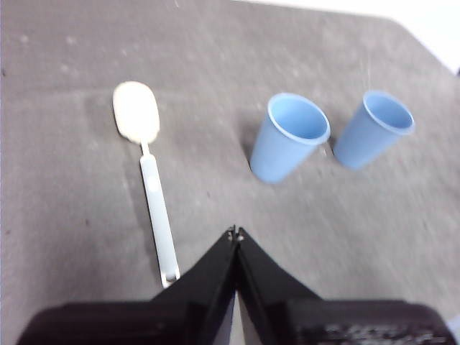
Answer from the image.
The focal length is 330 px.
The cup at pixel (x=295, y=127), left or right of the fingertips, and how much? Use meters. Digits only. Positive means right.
+0.083

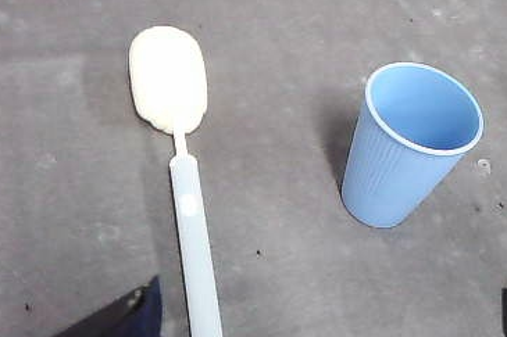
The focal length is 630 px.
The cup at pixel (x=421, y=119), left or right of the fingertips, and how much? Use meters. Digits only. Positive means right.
+0.064

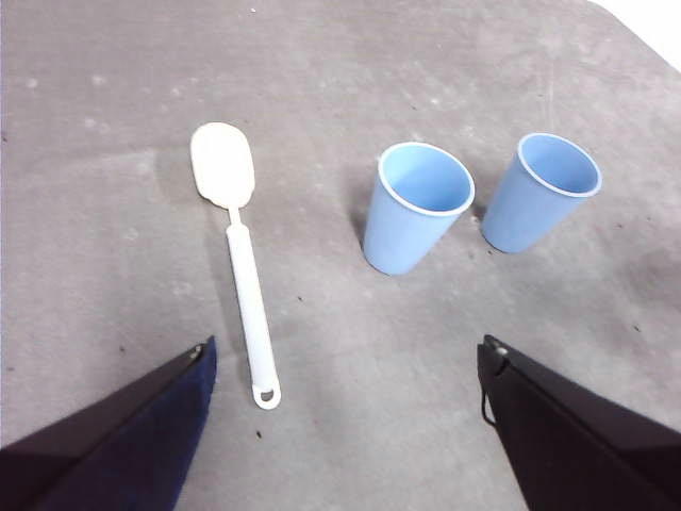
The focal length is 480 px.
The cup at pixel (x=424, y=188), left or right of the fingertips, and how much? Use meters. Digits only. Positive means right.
+0.070

